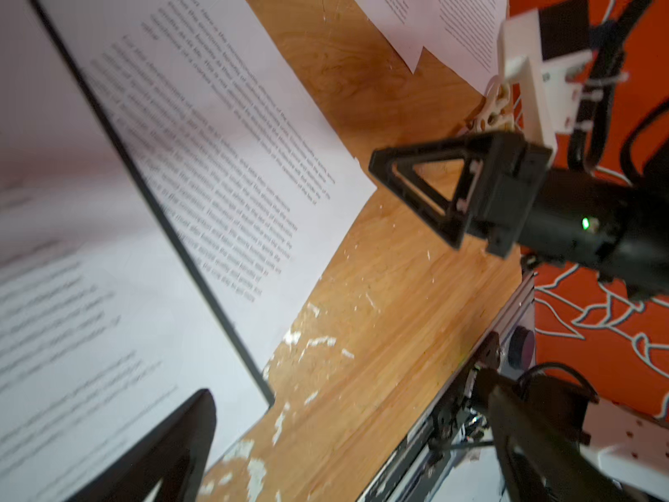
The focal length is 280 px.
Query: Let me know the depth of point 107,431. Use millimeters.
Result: I'd say 159mm.
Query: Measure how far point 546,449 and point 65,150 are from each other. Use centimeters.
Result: The distance is about 21.1cm.
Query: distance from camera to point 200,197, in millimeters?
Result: Its depth is about 174mm.
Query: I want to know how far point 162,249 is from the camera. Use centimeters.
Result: Approximately 16.4cm.
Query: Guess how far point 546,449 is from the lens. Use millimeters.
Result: I'd estimate 70mm.
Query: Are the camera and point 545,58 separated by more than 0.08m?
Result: Yes
